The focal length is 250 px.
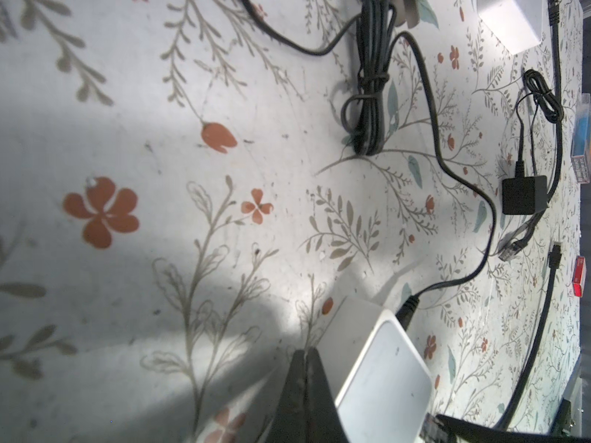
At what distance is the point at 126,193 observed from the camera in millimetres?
73

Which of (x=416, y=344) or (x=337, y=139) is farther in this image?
(x=416, y=344)

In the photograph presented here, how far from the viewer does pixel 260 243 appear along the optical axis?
0.097 meters

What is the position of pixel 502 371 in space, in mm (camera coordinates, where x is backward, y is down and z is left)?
(-259, 150, -223)

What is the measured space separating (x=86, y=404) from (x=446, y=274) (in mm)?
205

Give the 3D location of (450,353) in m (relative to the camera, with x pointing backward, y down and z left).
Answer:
(-0.190, 0.097, -0.121)

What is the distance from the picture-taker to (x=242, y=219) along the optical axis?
3.65 inches

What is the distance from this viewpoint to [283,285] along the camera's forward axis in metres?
0.103

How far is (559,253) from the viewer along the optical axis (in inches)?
14.98

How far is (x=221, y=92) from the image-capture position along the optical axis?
0.087m

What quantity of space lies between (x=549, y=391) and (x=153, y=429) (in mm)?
588

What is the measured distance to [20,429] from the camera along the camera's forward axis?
6.3cm

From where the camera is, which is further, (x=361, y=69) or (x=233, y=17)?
(x=361, y=69)

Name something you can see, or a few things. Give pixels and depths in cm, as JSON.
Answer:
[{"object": "switch", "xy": [383, 379], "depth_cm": 10.5}]

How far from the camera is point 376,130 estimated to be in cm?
11.7

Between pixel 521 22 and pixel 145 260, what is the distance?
1.089ft

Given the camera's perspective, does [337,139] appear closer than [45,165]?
No

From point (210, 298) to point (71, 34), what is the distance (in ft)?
0.256
